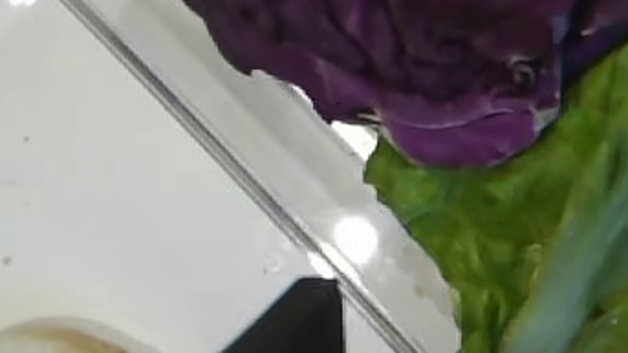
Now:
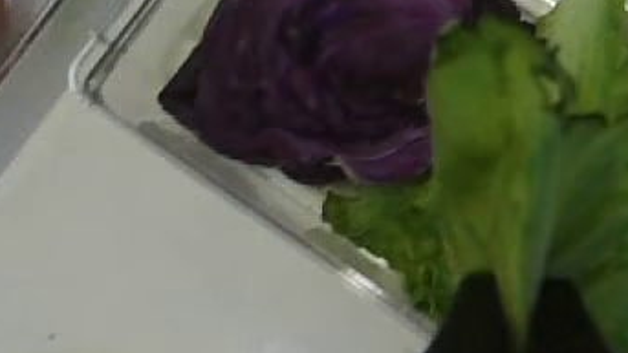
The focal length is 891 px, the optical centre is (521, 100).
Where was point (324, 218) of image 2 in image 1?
[367, 179]
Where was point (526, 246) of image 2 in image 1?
moved
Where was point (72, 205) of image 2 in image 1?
[51, 91]
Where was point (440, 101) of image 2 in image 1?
moved
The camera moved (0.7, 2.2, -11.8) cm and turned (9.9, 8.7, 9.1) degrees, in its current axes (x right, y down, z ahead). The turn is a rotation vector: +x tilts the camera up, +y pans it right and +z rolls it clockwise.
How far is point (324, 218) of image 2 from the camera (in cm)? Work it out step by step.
Same point in image 1: (367, 179)
Lens distortion: small
With the camera's turn undone = (367, 179) rotated by (-9.9, -8.7, -9.1) degrees = (244, 381)
Disparity in y = 381 − 218 = 163 px
Pixels from centre = 381 − 100 = 281 px
Depth = (focal length × move down − pixels from centre × move ahead) ÷ disparity = (891 × 2.2 − 281 × (-11.8)) ÷ 163 = (1960.2 − (-3315.8)) ÷ 163 = 5276 ÷ 163 = 32.4 cm
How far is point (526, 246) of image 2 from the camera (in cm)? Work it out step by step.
Same point in image 1: it moved, so can't triangulate
Depth by eye ≈ 10.6 cm
